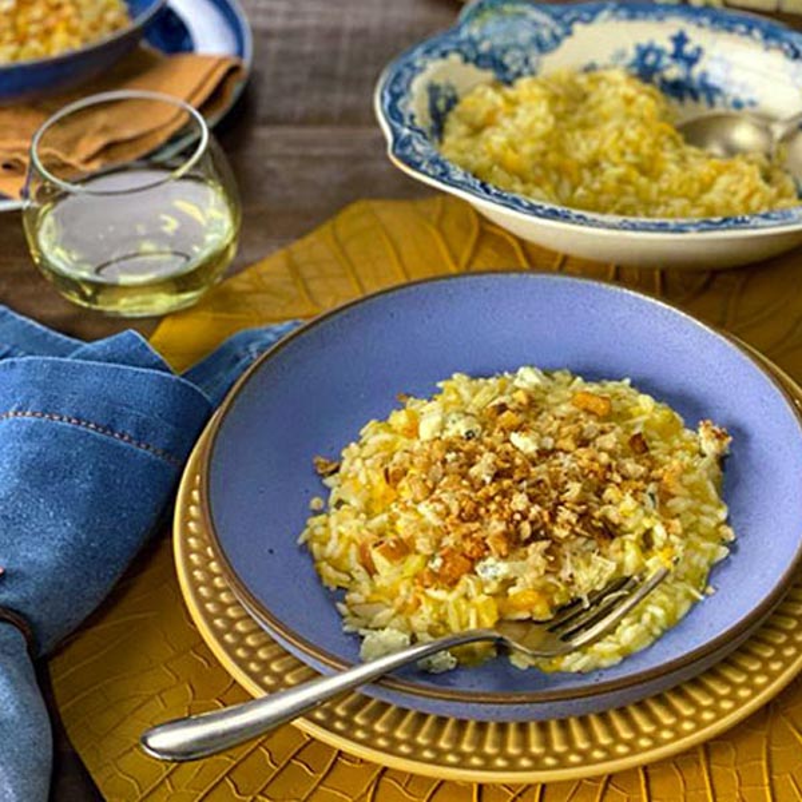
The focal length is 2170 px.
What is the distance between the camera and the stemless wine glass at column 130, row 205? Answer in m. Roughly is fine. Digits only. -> 0.97
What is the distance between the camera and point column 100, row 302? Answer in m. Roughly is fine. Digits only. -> 0.95
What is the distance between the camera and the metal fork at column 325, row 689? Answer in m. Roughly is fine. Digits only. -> 0.70
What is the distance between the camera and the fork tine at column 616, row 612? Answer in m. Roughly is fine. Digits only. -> 0.74
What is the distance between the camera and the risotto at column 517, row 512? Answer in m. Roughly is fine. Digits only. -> 0.76
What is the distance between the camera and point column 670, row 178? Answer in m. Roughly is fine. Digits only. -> 0.98
